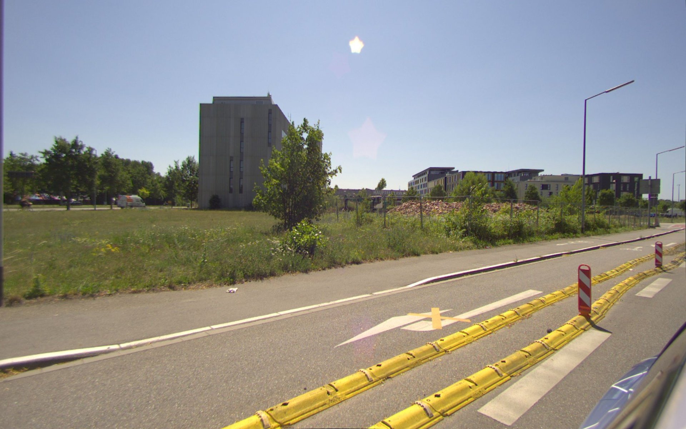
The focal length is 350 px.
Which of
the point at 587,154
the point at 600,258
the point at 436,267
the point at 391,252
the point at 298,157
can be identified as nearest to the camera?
the point at 436,267

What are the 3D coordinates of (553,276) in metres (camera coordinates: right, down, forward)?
(5.06, 1.49, 8.33)

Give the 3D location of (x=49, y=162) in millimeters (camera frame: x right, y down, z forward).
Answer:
(-40899, -6561, 50188)

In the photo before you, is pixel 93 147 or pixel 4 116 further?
pixel 93 147

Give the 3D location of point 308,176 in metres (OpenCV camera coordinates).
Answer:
(-1.38, -1.54, 16.54)

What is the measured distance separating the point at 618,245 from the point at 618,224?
48.2 ft

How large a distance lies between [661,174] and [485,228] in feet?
133

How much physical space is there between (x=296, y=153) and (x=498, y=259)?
383 inches

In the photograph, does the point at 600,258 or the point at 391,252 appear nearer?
the point at 391,252

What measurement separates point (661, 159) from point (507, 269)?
46.1 metres

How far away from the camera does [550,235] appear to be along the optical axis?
18484mm

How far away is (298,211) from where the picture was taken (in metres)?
15.8

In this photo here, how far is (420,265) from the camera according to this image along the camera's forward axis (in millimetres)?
9046

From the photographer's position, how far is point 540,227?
1903 centimetres

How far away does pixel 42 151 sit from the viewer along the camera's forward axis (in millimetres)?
49990

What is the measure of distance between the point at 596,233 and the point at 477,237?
14.7 m

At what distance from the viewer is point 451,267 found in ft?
29.1

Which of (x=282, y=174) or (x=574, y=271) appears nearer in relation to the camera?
(x=574, y=271)

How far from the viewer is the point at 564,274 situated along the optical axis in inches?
337

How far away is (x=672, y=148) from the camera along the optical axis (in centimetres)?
4027

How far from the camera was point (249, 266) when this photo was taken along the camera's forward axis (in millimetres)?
7463

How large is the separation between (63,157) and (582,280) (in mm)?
65298

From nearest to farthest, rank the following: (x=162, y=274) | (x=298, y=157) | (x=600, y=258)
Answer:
(x=162, y=274) < (x=600, y=258) < (x=298, y=157)
